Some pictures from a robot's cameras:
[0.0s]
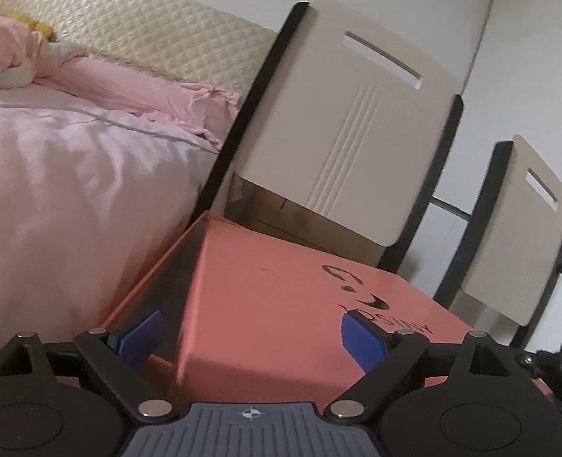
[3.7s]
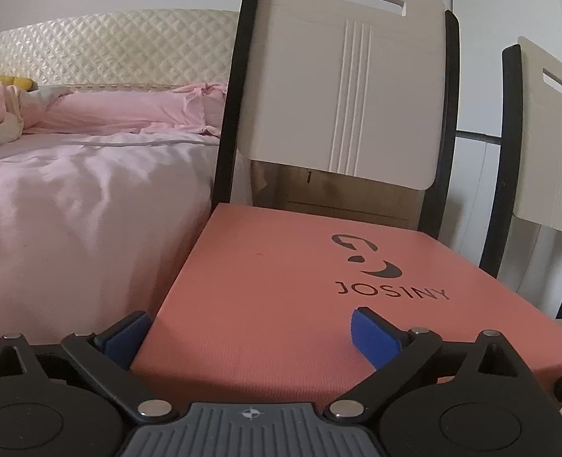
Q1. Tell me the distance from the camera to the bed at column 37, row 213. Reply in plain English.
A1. About 6.3 in from the camera.

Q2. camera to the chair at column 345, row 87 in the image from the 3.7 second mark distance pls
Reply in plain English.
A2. The chair at column 345, row 87 in the image from the 3.7 second mark sits about 16.6 in away.

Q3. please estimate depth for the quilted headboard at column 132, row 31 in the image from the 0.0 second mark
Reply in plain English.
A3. Roughly 40.5 in from the viewpoint.

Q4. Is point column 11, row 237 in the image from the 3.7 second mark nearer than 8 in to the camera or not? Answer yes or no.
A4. yes

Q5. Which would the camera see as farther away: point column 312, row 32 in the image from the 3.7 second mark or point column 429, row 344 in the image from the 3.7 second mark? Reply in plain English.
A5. That would be point column 312, row 32 in the image from the 3.7 second mark.

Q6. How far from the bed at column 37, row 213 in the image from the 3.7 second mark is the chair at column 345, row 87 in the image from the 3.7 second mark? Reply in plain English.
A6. My estimate is 15.8 in.

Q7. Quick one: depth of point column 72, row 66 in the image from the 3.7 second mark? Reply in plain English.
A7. I'd estimate 40.0 in.

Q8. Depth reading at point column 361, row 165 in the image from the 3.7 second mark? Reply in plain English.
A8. About 17.5 in.

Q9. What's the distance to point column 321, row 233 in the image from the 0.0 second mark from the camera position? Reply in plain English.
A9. Estimated at 39.1 in.

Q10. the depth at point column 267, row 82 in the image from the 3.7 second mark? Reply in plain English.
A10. 16.4 in or so.

